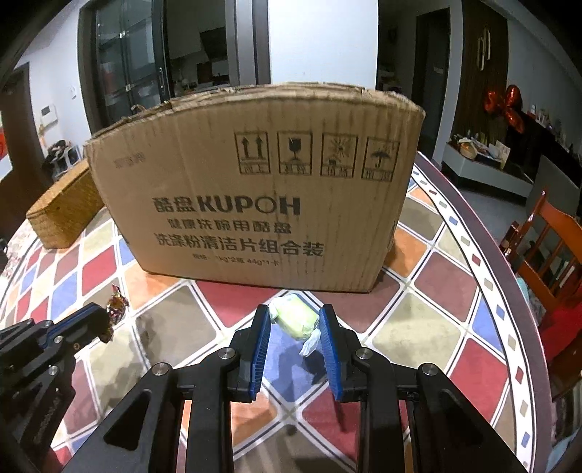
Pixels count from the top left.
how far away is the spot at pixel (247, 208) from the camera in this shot 0.128 meters.
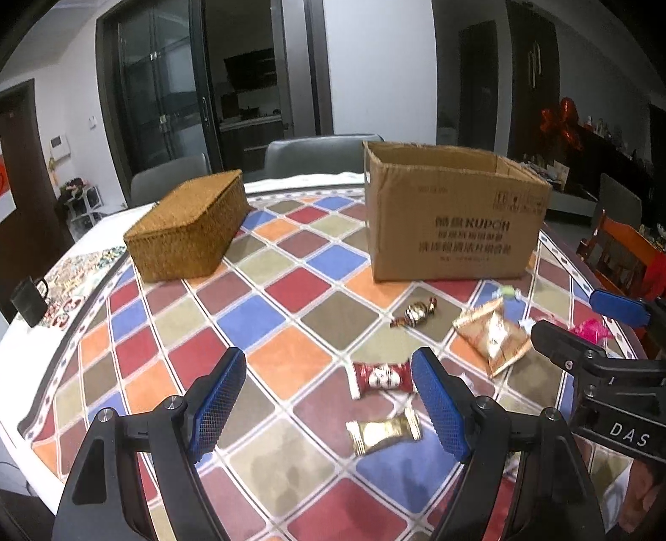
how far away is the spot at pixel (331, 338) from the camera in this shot 0.262 meters.
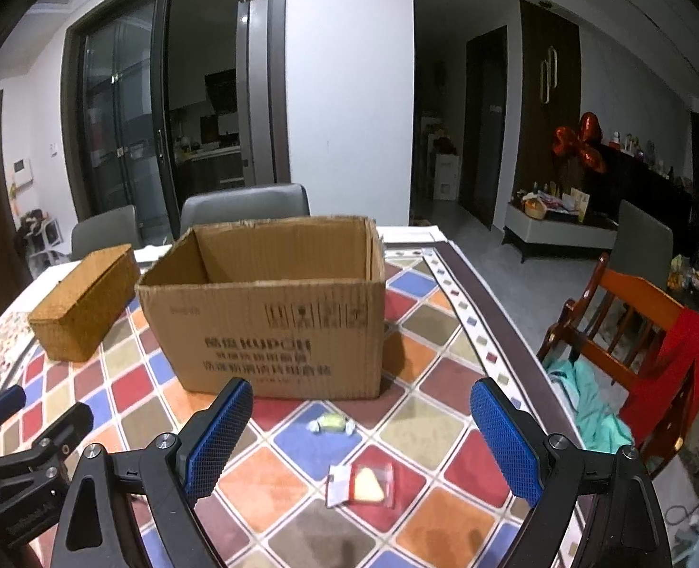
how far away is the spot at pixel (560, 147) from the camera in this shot 1.729 meters.
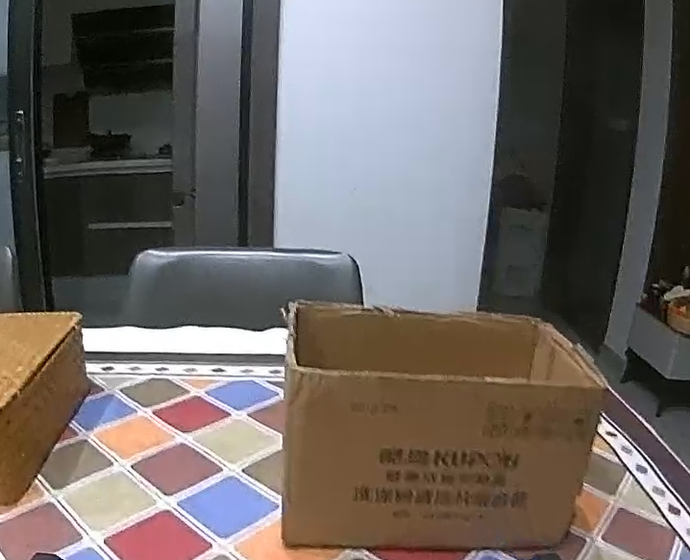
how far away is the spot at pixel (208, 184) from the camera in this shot 1.706 meters.
